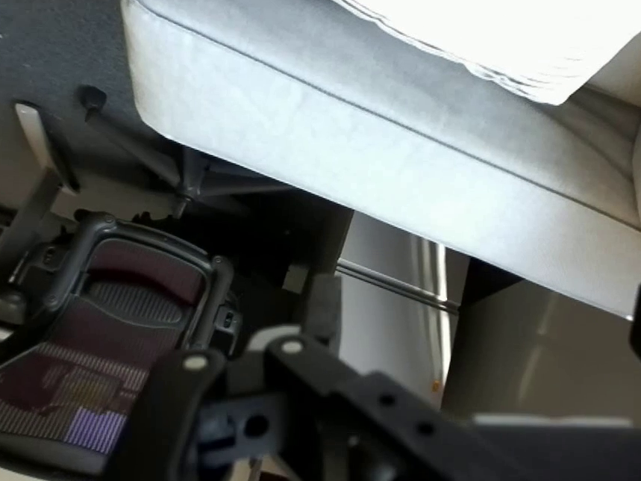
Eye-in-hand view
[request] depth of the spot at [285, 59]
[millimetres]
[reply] 536
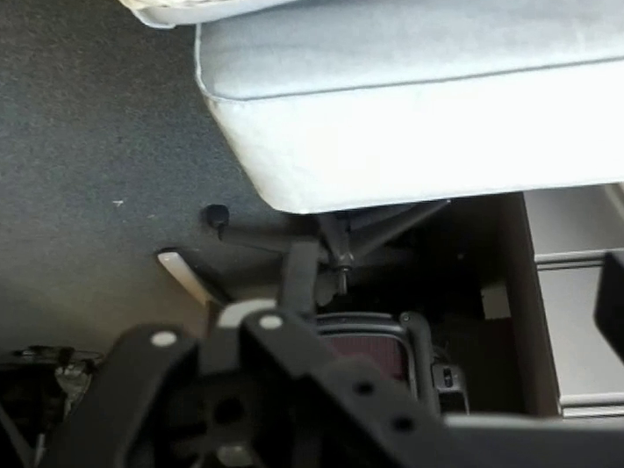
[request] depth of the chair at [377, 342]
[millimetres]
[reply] 1479
